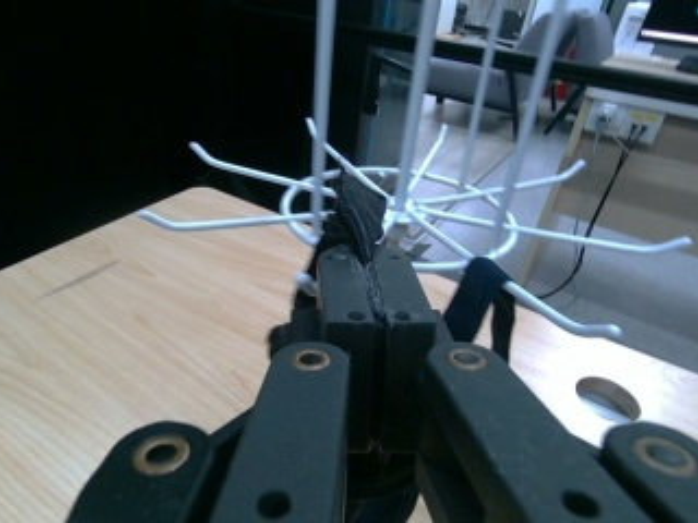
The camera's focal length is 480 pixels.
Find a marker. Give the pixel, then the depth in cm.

I'd need a view that shows the marker, and this one doesn't.

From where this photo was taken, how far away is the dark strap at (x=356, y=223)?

I'd say 13 cm.

